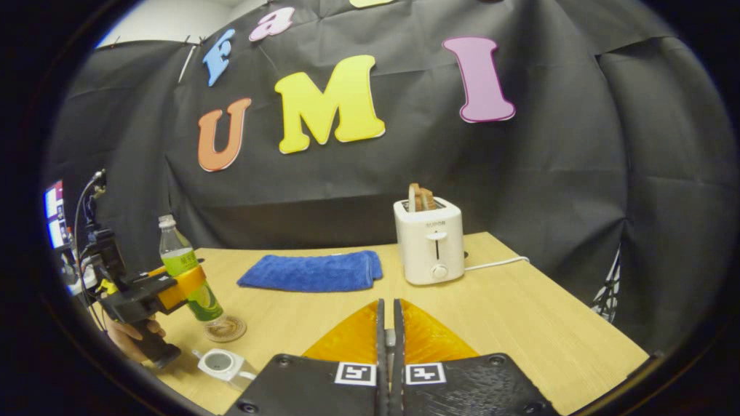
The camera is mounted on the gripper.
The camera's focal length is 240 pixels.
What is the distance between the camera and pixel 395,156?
Approx. 591 mm.
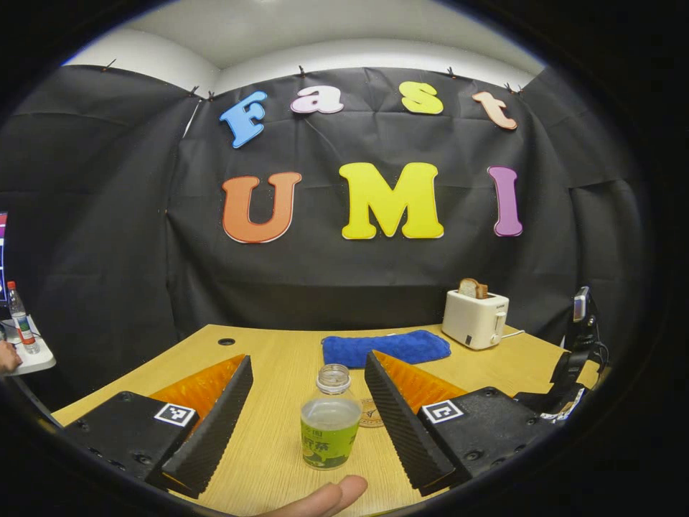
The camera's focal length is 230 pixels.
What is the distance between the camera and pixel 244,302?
Approx. 647 mm.
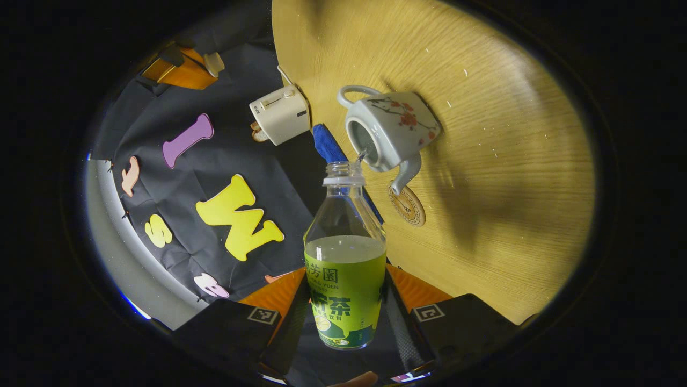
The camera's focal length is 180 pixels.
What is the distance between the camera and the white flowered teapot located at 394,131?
Approx. 95 mm.
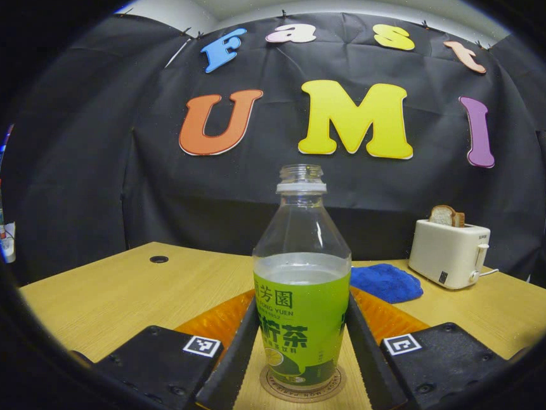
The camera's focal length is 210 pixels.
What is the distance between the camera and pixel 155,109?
Approx. 592 mm.
